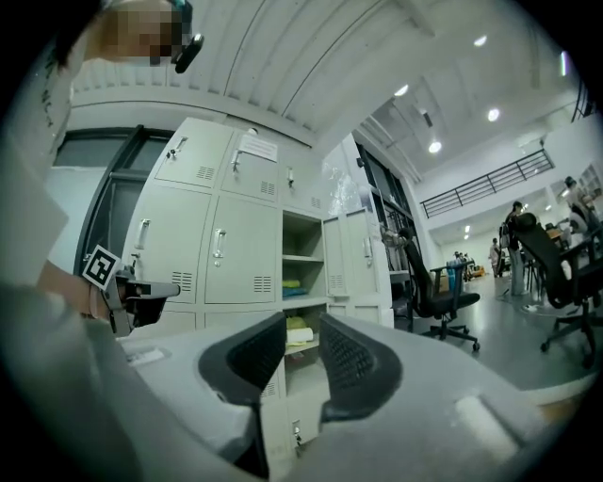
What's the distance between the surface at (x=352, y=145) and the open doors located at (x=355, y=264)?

305.0cm

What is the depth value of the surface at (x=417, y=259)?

105.4cm

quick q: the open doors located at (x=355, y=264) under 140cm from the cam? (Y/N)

Y

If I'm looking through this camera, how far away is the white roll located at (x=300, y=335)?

63.6cm

